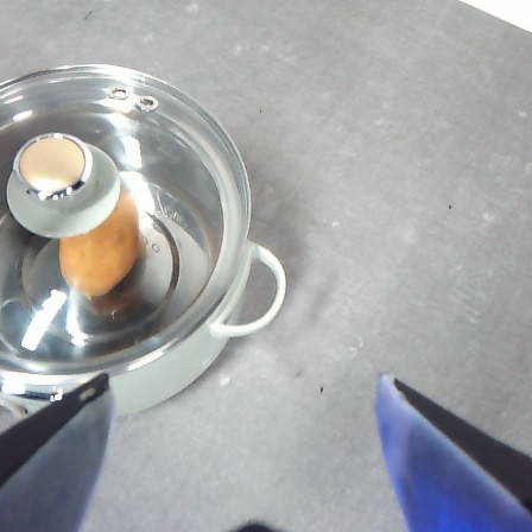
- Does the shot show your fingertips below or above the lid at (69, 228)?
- In the shot, the fingertips are below the lid at (69, 228).
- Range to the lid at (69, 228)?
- 0.328 m or so.
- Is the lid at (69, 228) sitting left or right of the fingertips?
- It's left for the lid at (69, 228).
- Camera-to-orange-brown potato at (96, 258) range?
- I'd say 0.392 m.
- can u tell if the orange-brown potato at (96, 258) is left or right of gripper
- Confirmed: left.
